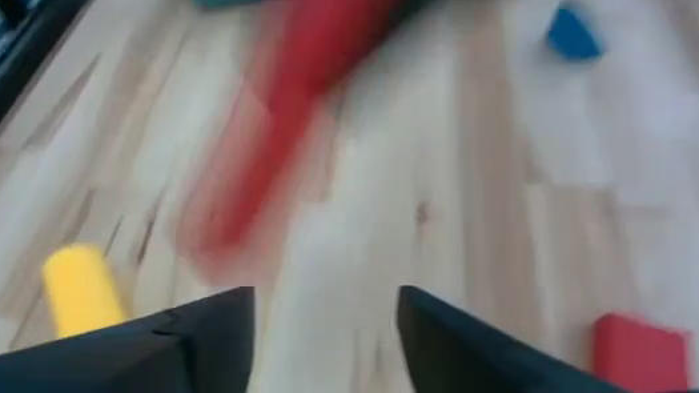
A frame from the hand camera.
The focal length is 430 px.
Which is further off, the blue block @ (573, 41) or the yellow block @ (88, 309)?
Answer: blue block
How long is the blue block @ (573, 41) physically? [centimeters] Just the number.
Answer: 3.8
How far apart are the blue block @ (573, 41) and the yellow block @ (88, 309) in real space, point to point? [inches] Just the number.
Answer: 13.5
